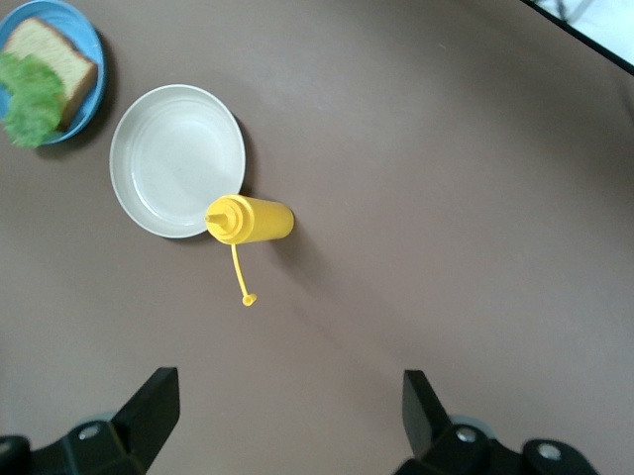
Looking through the wrist camera, do I go up or down to face the yellow squeeze bottle at (x=254, y=219) head-on?
The gripper should go up.

What left/right and up/down correction puts the beige plate at (x=177, y=159) dead ahead of the jaws in cm?
I'd say 17.7 centimetres left and 12.5 centimetres up.

left or right for the yellow squeeze bottle at (x=254, y=219)
Left, as far as I can tell.

How much approach distance remains between the fingertips and the yellow squeeze bottle at (x=254, y=219) in cm?
Approximately 21.6 centimetres.

